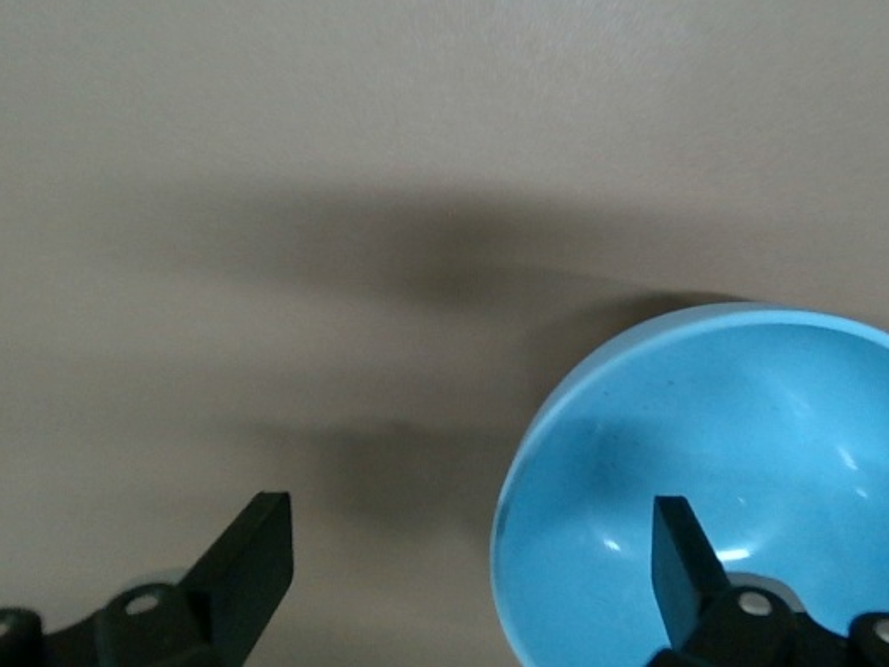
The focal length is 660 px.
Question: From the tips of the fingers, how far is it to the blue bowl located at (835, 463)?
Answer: The gap from the gripper tips to the blue bowl located at (835, 463) is around 118 mm.

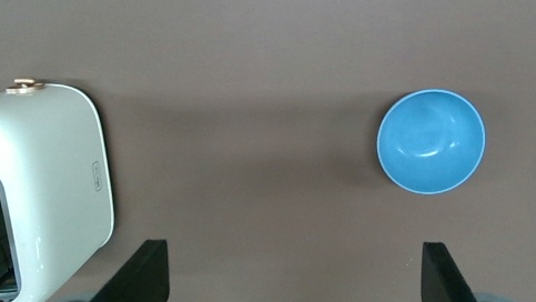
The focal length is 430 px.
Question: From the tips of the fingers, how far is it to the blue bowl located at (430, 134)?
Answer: The gap from the gripper tips to the blue bowl located at (430, 134) is around 439 mm.

